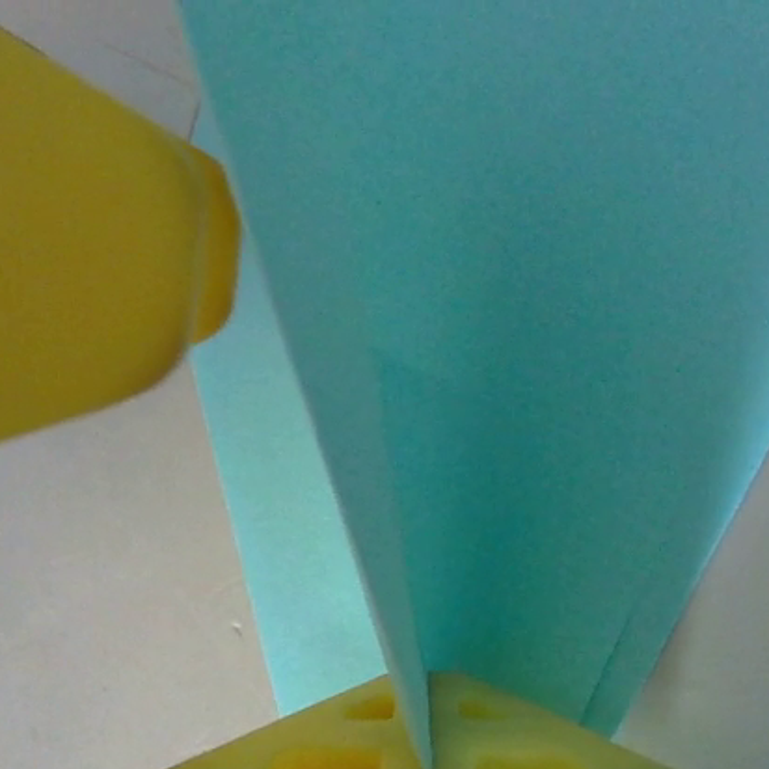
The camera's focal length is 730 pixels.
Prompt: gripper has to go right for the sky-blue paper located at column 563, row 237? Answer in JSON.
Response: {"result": true}

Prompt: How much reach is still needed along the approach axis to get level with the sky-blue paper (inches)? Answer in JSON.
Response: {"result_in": 0.8}

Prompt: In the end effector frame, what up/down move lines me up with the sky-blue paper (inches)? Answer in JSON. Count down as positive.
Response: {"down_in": -2.2}

